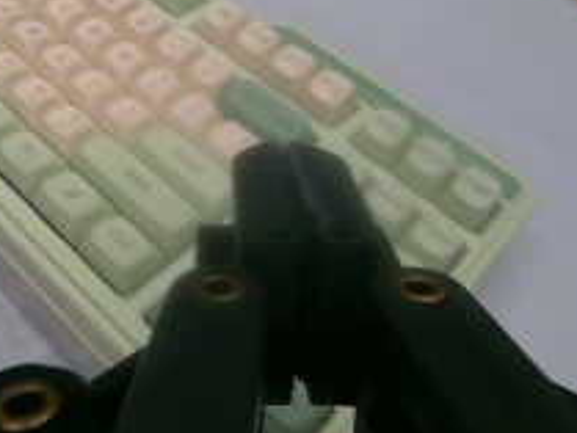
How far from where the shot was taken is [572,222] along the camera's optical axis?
0.908 feet

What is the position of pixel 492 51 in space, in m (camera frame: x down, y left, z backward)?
(-0.094, -0.115, -0.346)

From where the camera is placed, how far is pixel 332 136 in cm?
22.9

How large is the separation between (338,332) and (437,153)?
15.1cm

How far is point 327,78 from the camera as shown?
232mm

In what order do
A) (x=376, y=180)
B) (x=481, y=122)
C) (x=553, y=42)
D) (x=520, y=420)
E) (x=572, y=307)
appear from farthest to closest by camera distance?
(x=553, y=42), (x=481, y=122), (x=572, y=307), (x=376, y=180), (x=520, y=420)

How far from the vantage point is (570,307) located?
247 mm

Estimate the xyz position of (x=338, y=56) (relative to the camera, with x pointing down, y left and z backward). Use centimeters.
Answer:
(-6.9, -2.1, -25.7)

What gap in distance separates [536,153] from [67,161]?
0.220 meters

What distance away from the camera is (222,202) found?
19.6cm

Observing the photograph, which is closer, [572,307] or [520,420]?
[520,420]

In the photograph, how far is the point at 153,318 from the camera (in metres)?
0.177

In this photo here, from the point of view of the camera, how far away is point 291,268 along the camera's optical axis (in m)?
0.080

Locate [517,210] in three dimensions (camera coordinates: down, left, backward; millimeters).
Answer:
(-2, -82, -226)

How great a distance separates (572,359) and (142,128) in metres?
0.177

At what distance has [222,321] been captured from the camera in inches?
2.63

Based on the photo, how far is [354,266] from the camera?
3.10 inches

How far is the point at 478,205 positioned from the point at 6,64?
176mm

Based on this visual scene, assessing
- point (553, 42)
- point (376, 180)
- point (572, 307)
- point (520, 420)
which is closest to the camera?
point (520, 420)

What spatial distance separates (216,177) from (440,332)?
0.462 feet

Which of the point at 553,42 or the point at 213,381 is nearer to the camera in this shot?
the point at 213,381

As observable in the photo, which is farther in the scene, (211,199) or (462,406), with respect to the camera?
(211,199)

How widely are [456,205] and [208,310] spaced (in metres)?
0.161
